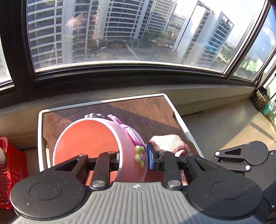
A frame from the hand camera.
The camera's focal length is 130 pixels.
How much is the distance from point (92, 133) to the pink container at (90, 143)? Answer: 1.6 cm
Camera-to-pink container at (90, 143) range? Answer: 15.6 cm
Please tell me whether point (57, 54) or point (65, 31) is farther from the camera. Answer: Point (57, 54)
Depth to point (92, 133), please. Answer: 15.3 cm
